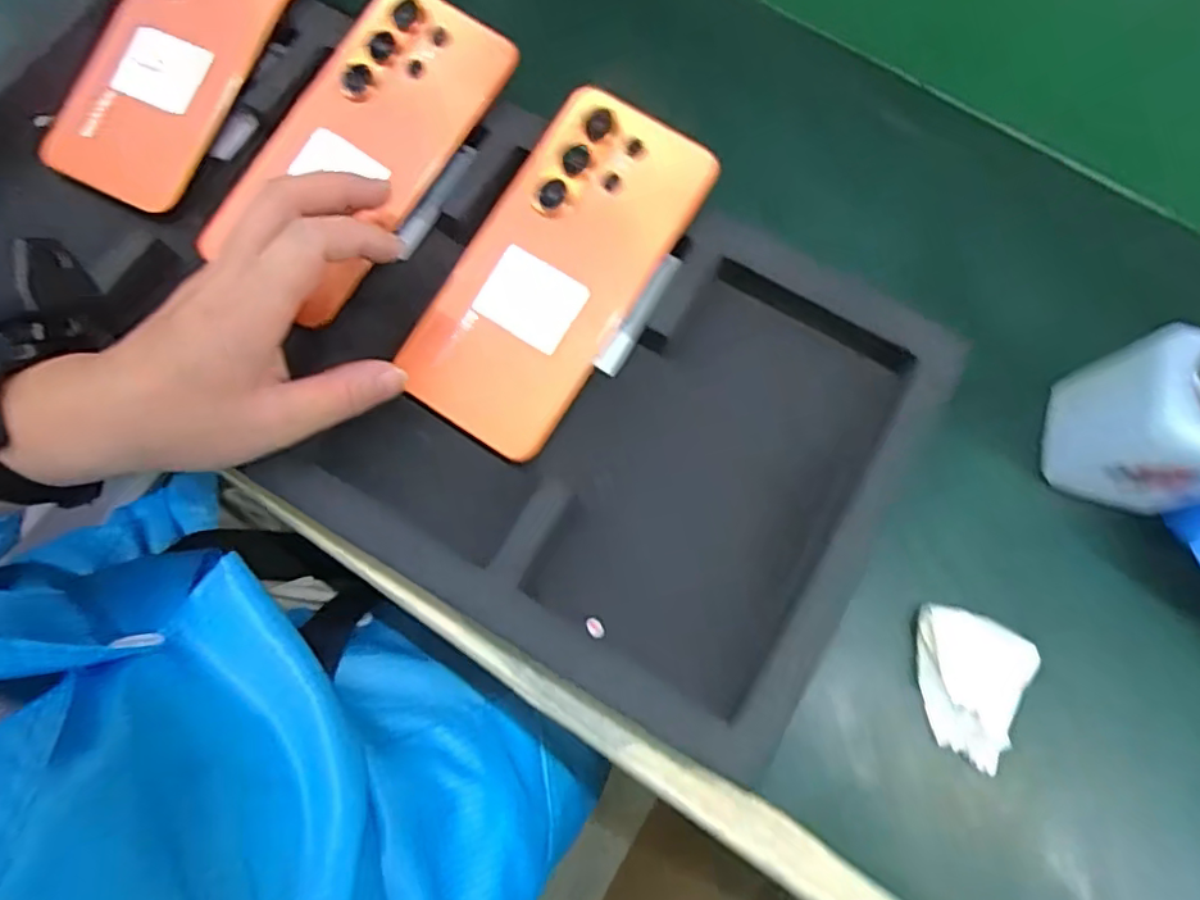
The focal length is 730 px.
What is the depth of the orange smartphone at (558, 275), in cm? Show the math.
Edges: (657, 120), (454, 426)
Physical size across the line of sight ≈ 17.0 cm
Apparent size = √((657 − 454)² + (426 − 120)²) = 367 px
Depth = focal length × physical size / apparent size = 730 × 17.0 / 367 = 33.8 cm
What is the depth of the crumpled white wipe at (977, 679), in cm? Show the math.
Edges: (977, 614), (978, 771)
Physical size across the line of sight ≈ 6.7 cm
Apparent size = √((978 − 977)² + (771 − 614)²) = 157 px
Depth = focal length × physical size / apparent size = 730 × 6.7 / 157 = 31.2 cm
